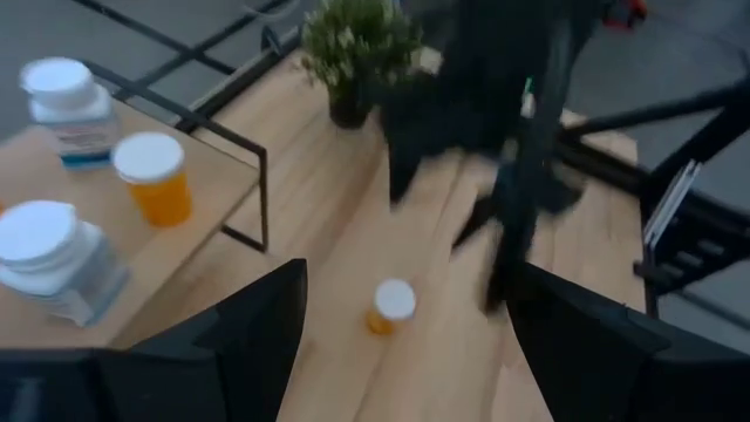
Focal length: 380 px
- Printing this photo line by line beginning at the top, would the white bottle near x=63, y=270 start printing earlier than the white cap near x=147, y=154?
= no
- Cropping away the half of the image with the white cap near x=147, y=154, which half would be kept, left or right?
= right
